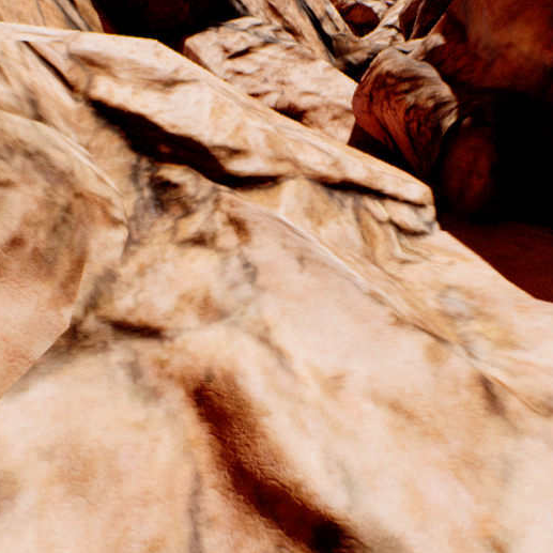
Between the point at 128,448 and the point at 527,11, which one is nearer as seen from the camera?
the point at 128,448

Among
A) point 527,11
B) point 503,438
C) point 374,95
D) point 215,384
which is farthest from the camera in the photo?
point 374,95

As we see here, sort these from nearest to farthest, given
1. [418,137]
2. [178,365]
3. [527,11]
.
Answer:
[178,365], [527,11], [418,137]

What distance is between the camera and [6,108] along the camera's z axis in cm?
482

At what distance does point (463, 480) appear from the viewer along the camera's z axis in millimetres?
2135

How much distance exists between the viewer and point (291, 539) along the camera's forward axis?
2.06m

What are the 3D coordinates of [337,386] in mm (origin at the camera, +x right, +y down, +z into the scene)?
(509, 906, 2778)

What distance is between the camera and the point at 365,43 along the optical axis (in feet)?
65.7

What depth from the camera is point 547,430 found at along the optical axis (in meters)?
2.28

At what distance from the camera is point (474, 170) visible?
576 cm

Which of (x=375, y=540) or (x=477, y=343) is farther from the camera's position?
(x=477, y=343)

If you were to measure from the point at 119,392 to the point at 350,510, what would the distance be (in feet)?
6.75

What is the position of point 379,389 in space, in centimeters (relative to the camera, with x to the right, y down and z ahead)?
(83, 91, 270)

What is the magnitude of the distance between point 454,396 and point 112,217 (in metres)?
4.35

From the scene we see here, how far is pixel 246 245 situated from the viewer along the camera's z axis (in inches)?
165

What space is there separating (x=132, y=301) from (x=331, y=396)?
251 centimetres

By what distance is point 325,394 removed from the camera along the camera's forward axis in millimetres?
2744

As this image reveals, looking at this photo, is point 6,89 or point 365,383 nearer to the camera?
point 365,383

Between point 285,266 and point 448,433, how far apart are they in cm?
222

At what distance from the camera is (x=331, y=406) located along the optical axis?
2.65 meters

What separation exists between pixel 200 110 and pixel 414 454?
264 inches

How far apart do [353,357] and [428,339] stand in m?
0.67

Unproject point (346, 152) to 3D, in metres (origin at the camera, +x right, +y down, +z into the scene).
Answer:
(1.54, -2.72, 7.47)
